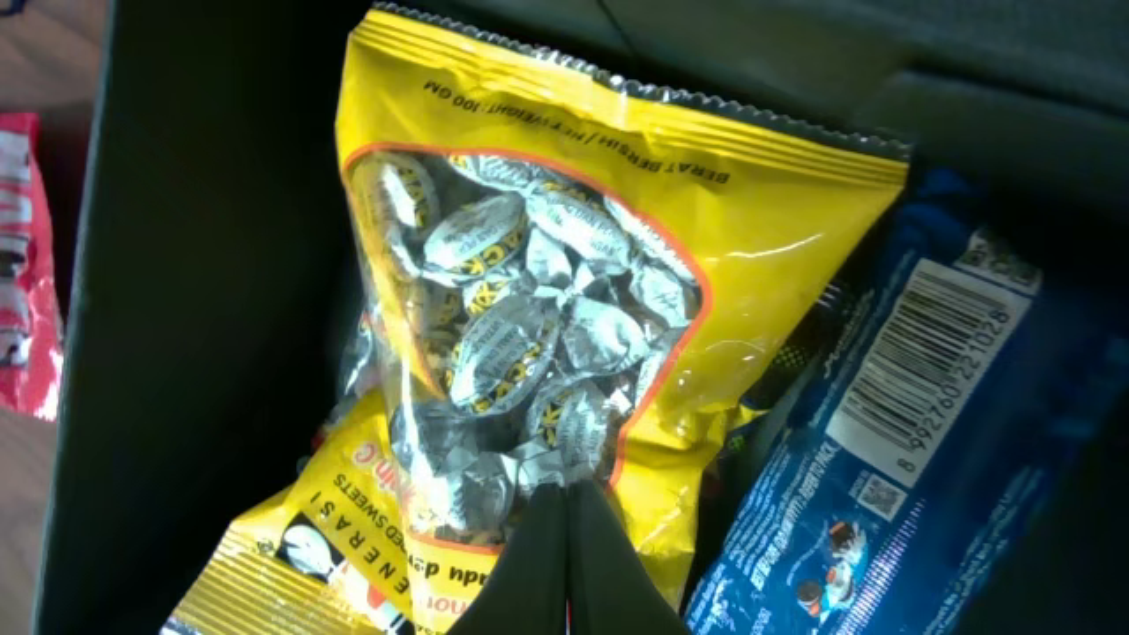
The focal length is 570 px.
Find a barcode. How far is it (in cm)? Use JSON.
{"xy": [955, 318], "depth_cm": 9.6}
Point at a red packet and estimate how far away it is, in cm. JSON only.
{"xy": [29, 302], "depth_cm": 20.1}
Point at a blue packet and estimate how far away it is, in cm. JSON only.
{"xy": [965, 387], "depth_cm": 9.6}
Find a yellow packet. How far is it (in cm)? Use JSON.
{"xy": [609, 231], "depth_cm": 10.1}
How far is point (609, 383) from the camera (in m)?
0.109
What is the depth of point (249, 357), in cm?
15.4
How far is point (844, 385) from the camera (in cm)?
10.6
